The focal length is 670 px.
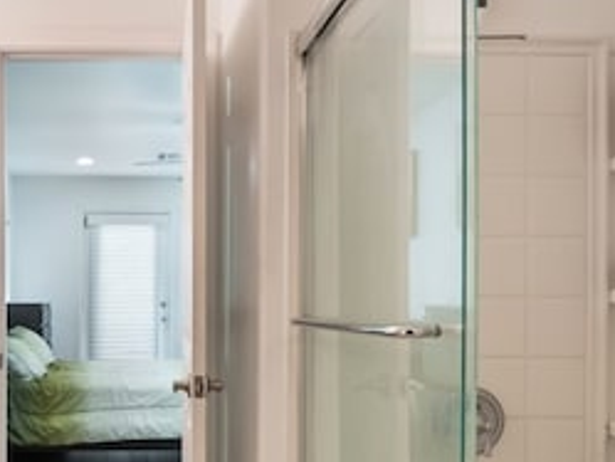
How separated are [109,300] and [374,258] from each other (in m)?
5.64

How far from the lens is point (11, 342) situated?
13.1 feet

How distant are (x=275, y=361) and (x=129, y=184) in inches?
212

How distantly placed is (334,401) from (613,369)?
81 centimetres

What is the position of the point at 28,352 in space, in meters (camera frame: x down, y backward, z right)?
(0.77, -3.99, -1.78)

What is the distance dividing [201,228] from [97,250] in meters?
5.22

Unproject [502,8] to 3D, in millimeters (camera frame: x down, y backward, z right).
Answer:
(-567, -2058, 479)

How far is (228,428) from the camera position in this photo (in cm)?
219

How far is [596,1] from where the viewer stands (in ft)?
6.83

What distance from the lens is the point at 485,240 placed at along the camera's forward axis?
1990 millimetres

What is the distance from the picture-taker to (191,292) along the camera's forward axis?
5.59 ft

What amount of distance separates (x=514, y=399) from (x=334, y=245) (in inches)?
28.8

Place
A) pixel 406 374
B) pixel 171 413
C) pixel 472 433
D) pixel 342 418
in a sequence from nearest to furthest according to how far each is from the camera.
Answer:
pixel 472 433 → pixel 406 374 → pixel 342 418 → pixel 171 413

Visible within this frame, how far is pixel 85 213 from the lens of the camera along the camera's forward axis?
6587mm

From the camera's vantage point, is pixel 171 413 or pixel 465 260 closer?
pixel 465 260

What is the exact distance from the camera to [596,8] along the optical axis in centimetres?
208

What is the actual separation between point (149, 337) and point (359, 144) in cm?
556

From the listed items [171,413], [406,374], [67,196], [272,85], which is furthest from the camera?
[67,196]

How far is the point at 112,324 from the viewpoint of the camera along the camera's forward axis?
6530 millimetres

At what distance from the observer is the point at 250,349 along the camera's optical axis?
188cm

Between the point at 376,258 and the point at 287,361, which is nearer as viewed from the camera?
the point at 376,258

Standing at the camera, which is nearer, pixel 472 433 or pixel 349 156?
pixel 472 433

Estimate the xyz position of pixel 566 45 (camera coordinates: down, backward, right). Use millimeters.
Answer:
(-455, -2034, 630)
